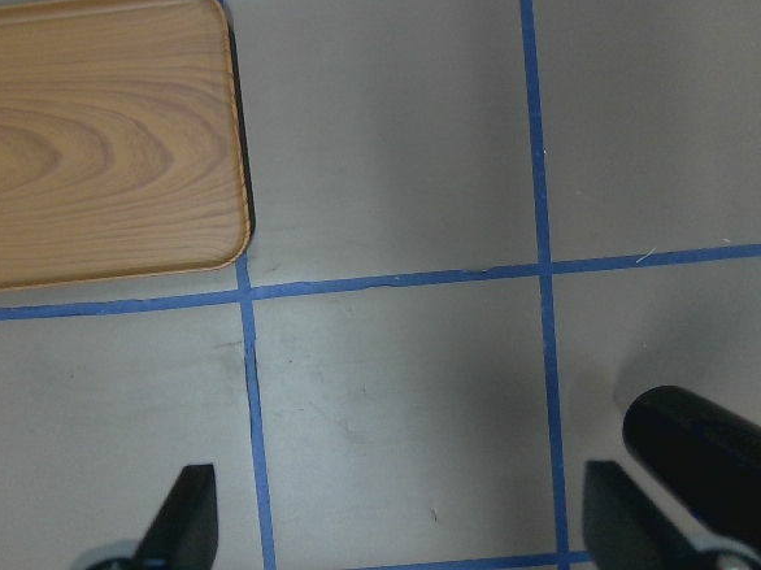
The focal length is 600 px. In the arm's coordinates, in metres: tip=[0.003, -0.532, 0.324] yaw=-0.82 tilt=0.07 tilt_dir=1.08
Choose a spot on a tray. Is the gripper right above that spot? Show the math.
Tray: pixel (87, 148)
Spot straight below the gripper: (373, 314)
Error right in the picture ≈ -0.228 m
Error up in the picture ≈ 0.134 m
Picture right, in the arm's axes = (cos(yaw), sin(yaw)) = (cos(-0.82), sin(-0.82)) = (0.682, -0.731)
Picture up, in the arm's axes = (-sin(yaw), cos(yaw)) = (0.731, 0.682)
Move = error right × picture right + error up × picture up = -0.228 × (0.682, -0.731) + 0.134 × (0.731, 0.682) = (-0.058, 0.258) m
Goal = tip + move = (0.003, -0.532) + (-0.058, 0.258) = (-0.055, -0.274) m
Distance to move = √((-0.058)² + 0.258²) = 0.264 m
Lined up (within 0.02 m)? 0.264 ≥ 0.02, so no
